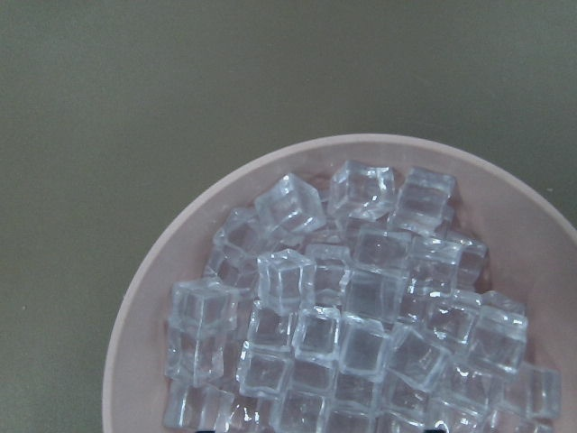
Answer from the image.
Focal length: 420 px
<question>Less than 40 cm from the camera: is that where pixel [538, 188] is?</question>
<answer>Yep.</answer>
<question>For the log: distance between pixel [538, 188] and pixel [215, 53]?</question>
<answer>About 21.8 cm.</answer>
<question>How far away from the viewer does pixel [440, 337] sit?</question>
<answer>About 19.0 cm.</answer>
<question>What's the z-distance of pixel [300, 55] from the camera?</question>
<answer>About 26.7 cm.</answer>
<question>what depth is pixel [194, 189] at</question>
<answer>About 26.0 cm.</answer>
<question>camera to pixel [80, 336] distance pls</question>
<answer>About 25.2 cm.</answer>
